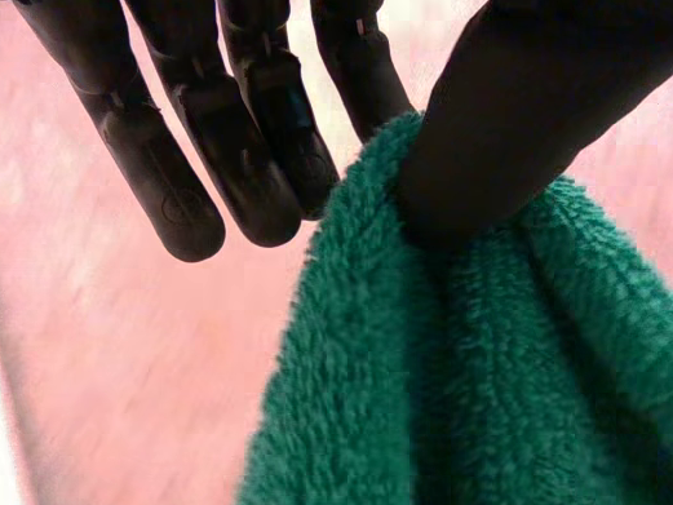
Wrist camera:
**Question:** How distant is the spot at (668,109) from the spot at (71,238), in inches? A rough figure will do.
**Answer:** 29

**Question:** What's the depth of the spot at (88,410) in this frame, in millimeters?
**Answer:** 520

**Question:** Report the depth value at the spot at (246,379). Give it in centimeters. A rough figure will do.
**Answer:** 52

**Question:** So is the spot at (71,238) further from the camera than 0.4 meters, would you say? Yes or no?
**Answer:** yes

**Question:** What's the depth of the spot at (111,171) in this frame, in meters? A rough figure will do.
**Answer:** 0.64

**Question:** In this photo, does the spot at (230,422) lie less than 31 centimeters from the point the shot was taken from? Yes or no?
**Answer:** no

